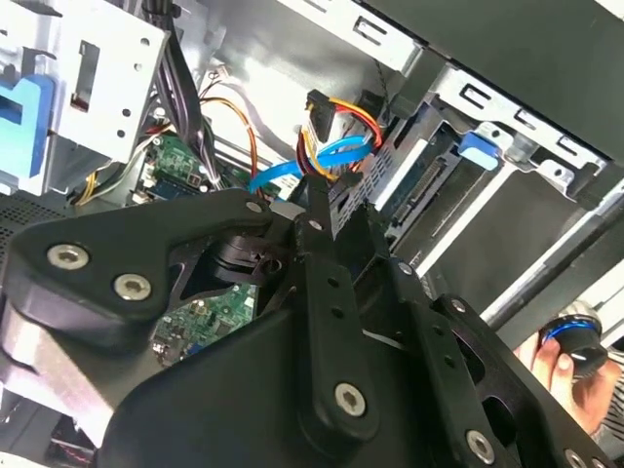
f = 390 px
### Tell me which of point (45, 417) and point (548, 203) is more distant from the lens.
Point (45, 417).

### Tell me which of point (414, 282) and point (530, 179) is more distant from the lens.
Point (530, 179).

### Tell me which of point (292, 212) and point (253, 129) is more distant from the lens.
Point (253, 129).

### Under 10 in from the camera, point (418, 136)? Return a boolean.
True

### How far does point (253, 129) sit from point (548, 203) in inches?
8.8 in.

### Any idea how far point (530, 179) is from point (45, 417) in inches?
16.4 in.

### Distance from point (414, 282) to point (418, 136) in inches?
3.5 in.

